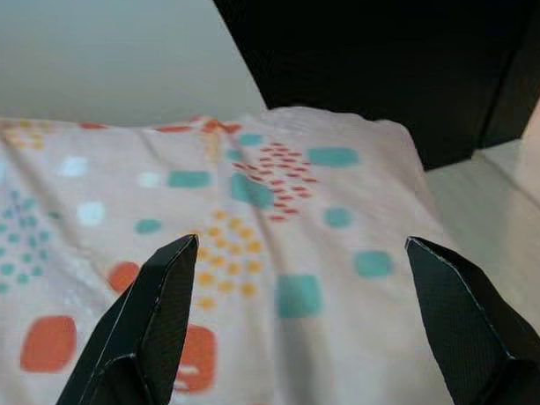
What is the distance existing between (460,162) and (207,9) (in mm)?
828

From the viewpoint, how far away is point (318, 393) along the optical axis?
0.549 feet

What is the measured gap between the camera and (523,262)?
77.5cm

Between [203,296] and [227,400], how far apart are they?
0.176 feet

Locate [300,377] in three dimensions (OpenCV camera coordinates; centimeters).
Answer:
(1.5, 8.4, 17.2)

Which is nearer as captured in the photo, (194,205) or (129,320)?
(129,320)

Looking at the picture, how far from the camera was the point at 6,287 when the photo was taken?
211 mm

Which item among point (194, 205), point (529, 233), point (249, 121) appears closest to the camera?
point (194, 205)

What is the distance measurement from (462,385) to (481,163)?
1.008 metres

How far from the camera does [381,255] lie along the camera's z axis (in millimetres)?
210

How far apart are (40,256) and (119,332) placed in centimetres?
18.6

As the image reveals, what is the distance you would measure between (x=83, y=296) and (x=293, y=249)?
12.4 cm

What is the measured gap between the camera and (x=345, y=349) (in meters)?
0.175

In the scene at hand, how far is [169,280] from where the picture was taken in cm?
8.5

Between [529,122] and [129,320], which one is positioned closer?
[129,320]

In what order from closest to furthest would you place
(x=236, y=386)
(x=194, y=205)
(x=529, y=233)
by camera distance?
(x=236, y=386), (x=194, y=205), (x=529, y=233)

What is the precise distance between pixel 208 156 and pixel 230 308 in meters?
0.127

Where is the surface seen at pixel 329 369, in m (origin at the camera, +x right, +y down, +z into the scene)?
(0.028, 0.080, 0.172)

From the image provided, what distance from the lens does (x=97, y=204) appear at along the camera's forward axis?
0.802 feet

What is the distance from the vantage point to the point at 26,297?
208 millimetres

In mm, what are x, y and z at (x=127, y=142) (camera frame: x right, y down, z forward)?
(-116, -49, 290)

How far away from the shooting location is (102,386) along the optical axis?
0.062 metres

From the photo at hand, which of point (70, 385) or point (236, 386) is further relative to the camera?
point (236, 386)
